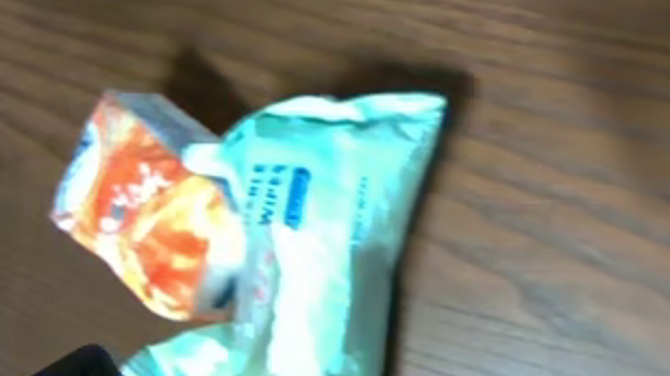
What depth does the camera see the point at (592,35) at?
About 8.0 in from the camera.

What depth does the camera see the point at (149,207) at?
About 9.1 in from the camera.

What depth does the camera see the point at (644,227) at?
About 7.6 in from the camera.

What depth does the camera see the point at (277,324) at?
About 8.1 in from the camera.

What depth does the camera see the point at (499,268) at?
About 8.5 in from the camera.

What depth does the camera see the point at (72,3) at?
About 12.3 in from the camera.

